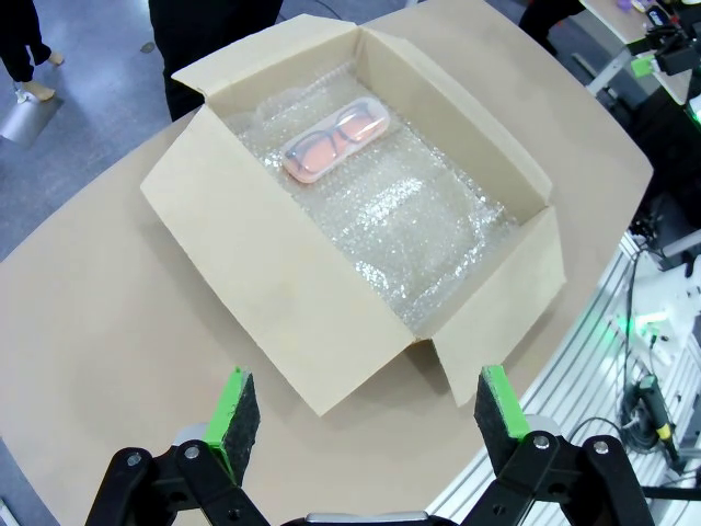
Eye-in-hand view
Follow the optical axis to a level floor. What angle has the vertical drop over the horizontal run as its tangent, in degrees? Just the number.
69

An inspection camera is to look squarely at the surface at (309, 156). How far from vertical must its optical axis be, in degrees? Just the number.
9

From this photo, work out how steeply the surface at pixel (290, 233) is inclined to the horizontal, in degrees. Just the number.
30

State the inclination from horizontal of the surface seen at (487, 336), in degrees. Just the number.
35

